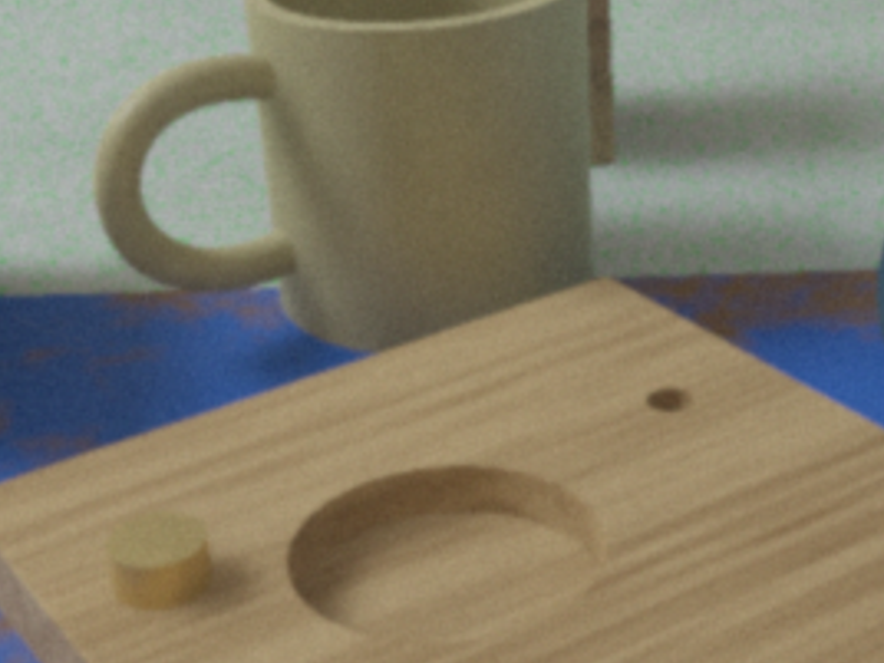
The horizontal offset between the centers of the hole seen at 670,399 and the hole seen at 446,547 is 6.1 cm.
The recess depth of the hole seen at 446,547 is 1.0 cm.
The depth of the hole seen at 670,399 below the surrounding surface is 0.4 cm.
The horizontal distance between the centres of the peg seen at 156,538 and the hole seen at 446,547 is 4.6 cm.
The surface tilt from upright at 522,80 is 1 deg.
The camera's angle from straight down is 63 deg.
